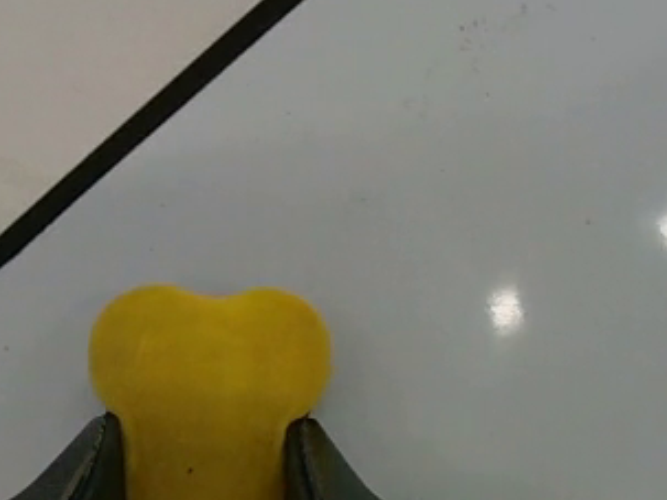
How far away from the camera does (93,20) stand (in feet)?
0.903

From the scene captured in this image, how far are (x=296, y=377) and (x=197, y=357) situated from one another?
17 mm

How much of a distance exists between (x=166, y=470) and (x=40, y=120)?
0.149 meters

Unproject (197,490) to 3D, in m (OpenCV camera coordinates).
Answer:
(-0.022, 0.038, 0.134)

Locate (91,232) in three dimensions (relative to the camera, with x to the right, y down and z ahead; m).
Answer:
(-0.055, -0.004, 0.194)

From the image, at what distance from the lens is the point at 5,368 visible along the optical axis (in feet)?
0.671

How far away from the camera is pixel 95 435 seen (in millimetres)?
128

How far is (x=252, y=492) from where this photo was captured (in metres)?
0.136

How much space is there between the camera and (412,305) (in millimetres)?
183

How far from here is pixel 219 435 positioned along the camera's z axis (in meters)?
0.136

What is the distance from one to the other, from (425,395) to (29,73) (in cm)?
15.7

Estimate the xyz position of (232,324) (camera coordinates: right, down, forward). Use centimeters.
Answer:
(-1.7, 1.2, 14.2)

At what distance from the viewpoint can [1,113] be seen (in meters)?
0.245

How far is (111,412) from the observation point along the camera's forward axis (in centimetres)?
13.7

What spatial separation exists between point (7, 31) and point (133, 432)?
0.170m

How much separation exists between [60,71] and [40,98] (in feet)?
0.040

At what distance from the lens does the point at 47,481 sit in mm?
107
